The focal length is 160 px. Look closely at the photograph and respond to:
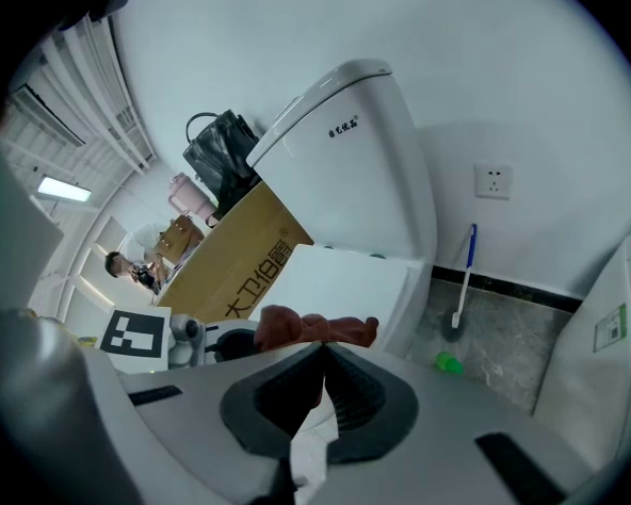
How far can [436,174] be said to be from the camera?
30.3 cm

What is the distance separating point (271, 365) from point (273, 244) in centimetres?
52.3

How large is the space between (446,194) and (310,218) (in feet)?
1.17

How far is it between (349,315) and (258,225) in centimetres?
41.7

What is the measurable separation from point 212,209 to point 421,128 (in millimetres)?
707

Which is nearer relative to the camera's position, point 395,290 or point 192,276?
point 395,290

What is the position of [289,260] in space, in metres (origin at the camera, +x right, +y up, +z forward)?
(-0.081, -0.024, 0.493)

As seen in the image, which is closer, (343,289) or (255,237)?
(343,289)

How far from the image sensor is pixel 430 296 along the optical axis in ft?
1.77

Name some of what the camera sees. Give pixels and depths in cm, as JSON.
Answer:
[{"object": "cardboard box", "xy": [236, 266], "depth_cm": 50.1}]

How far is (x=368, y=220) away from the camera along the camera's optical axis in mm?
281

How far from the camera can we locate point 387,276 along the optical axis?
0.843 feet

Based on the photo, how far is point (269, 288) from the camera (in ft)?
1.90

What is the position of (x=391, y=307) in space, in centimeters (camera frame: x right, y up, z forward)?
(11.7, -8.4, 22.4)

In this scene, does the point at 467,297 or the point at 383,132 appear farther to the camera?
the point at 467,297

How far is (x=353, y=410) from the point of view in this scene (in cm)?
6.5

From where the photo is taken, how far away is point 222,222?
45.5cm

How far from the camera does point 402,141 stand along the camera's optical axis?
0.557 feet
